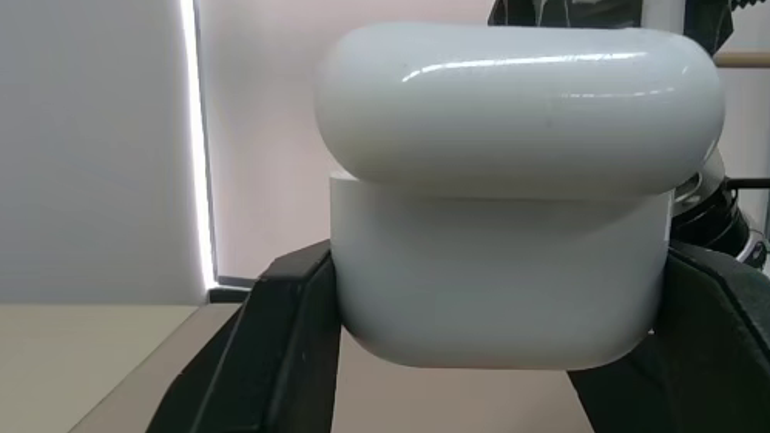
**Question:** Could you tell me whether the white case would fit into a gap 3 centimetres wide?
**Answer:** No.

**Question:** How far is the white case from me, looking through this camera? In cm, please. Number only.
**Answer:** 8.5

